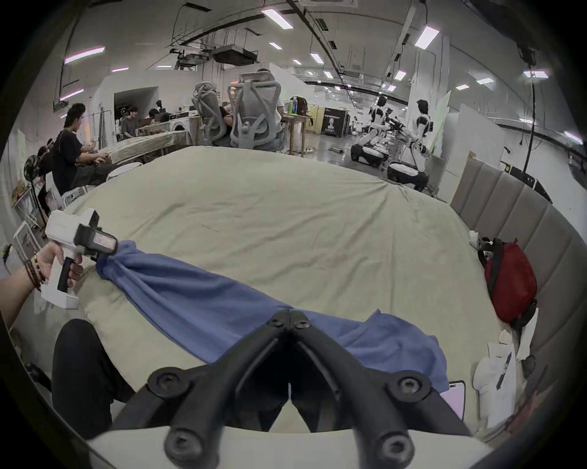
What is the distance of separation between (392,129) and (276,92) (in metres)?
2.583

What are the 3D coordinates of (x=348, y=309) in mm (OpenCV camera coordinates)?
(90, 122, 258)

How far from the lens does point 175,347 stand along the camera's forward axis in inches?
6.70

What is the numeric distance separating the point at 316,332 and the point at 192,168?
87.9 cm

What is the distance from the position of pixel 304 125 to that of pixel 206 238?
2350mm

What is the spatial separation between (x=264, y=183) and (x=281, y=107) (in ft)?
4.161

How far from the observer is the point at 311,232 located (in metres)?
0.405

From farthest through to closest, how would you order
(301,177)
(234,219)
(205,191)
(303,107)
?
(303,107) > (301,177) > (205,191) > (234,219)

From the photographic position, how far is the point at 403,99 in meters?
4.307

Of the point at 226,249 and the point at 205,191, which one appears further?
the point at 205,191

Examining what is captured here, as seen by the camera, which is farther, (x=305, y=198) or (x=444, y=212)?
(x=444, y=212)

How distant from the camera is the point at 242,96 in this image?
1124 millimetres

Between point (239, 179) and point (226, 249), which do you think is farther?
point (239, 179)

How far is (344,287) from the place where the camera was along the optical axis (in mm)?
293

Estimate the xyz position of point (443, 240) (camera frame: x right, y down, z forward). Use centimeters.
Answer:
(51.5, 1.9, 45.7)

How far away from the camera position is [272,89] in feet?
3.575

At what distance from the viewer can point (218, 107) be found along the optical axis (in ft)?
4.638

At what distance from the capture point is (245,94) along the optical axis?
1.106 metres

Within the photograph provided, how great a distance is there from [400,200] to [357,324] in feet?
2.092

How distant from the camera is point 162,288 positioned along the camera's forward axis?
0.705 ft

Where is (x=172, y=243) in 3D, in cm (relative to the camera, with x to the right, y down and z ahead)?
(-26.3, 1.8, 32.0)

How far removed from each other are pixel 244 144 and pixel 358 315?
1.548 meters

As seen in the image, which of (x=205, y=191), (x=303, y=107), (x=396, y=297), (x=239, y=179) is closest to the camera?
(x=396, y=297)
